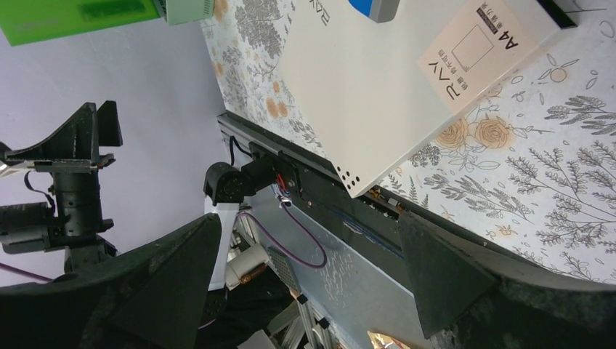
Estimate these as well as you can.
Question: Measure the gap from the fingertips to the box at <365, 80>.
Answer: about 23.6 cm

